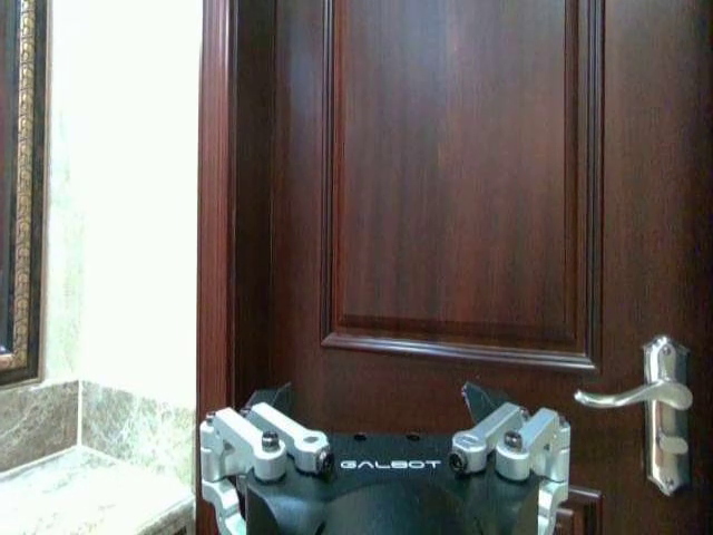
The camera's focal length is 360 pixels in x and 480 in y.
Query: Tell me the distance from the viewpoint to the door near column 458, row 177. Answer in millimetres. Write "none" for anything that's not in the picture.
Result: About 553 mm.
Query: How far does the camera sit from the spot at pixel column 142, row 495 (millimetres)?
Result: About 617 mm.
